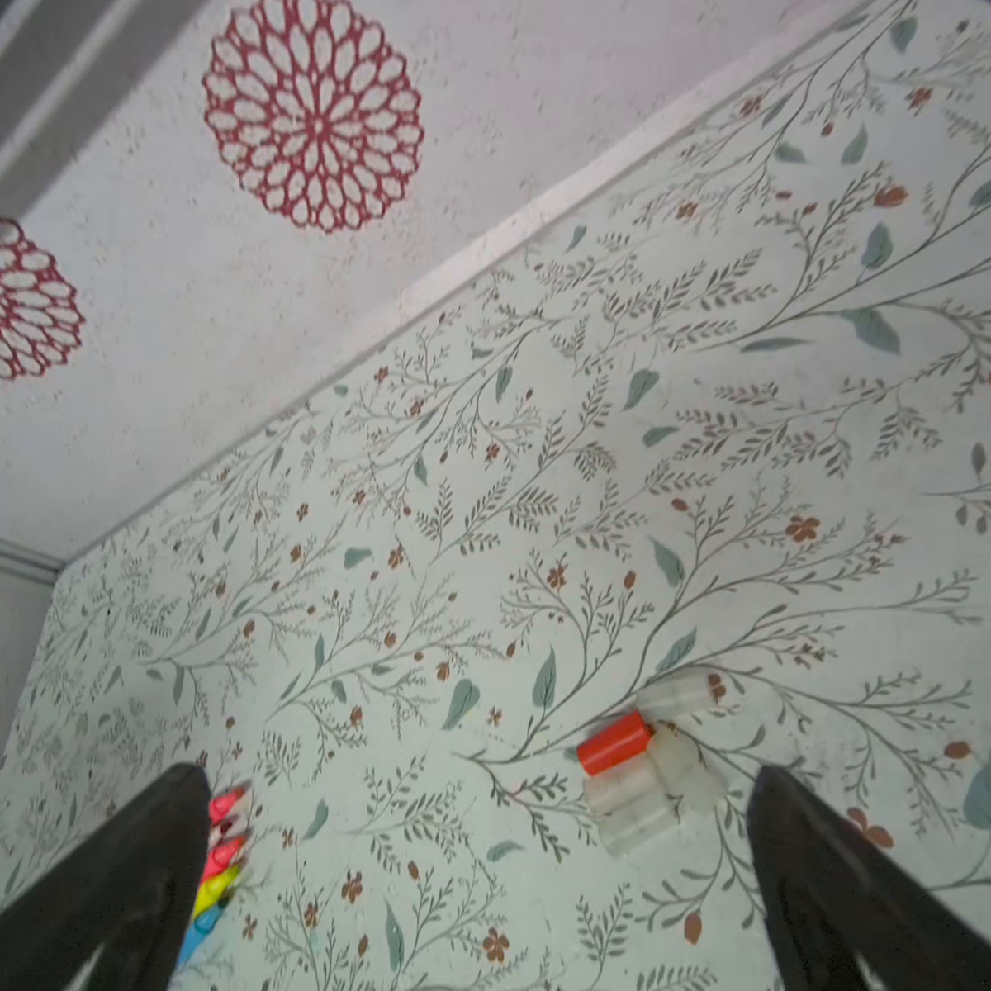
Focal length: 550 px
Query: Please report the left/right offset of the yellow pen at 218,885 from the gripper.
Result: Left 18.1 cm
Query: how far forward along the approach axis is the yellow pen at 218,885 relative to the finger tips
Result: 16.7 cm
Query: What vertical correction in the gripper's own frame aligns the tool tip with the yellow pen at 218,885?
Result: Down 32.3 cm
